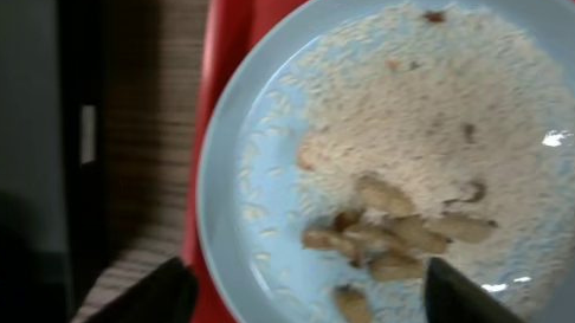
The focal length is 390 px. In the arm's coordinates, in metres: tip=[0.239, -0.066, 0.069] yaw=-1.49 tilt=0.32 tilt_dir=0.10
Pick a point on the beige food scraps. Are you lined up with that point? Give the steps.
Beige food scraps: at (391, 237)
Where the gripper would land: (308, 196)
Offset right in the picture: about 0.036 m
Offset up in the picture: about -0.016 m
Picture right, in the arm's axes = (cos(yaw), sin(yaw)) = (cos(-1.49), sin(-1.49)) = (0.081, -0.997)
Picture up, in the arm's axes = (-sin(yaw), cos(yaw)) = (0.997, 0.081)
Move = offset right * picture right + offset up * picture up = 0.036 * (0.081, -0.997) + (-0.016) * (0.997, 0.081) = (-0.013, -0.037) m
Goal = tip + move = (0.239, -0.066) + (-0.013, -0.037) = (0.226, -0.103) m
Length of the move = sqrt((-0.013)^2 + (-0.037)^2) = 0.039 m
Lined up (within 0.02 m)? 0.039 >= 0.02, so no
